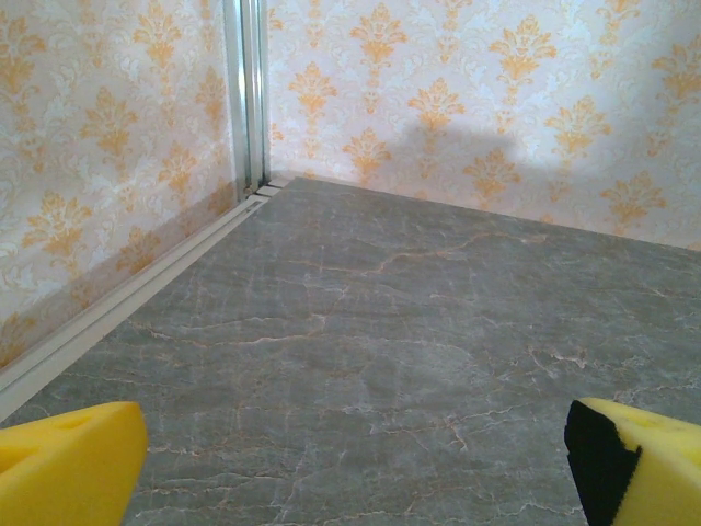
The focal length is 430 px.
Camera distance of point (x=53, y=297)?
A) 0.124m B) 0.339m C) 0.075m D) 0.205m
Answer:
B)
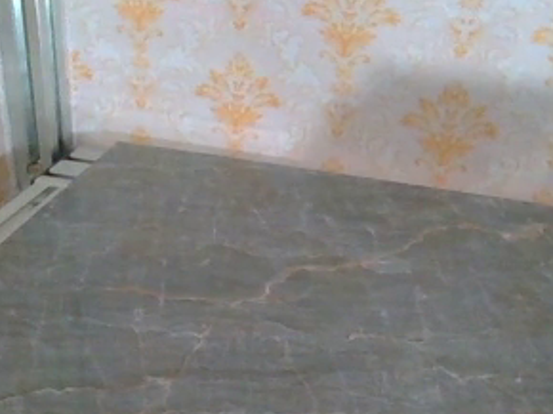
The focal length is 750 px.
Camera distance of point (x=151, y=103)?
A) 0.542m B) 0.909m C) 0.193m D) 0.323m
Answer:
A)
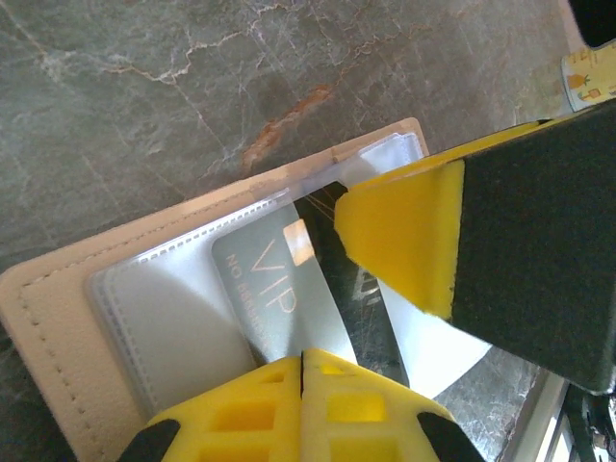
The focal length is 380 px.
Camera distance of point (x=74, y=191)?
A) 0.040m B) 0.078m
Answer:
B)
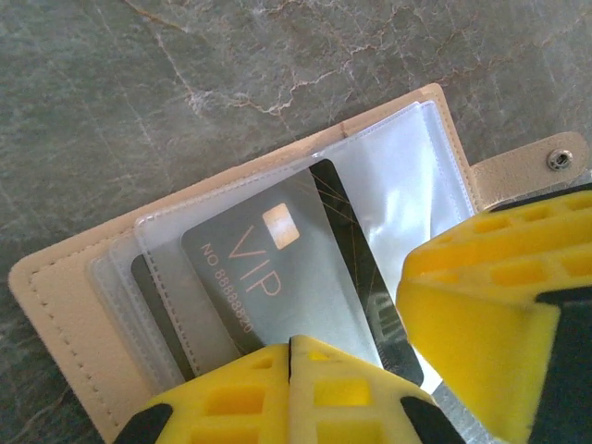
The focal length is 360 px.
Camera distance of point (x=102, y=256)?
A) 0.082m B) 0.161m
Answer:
A)
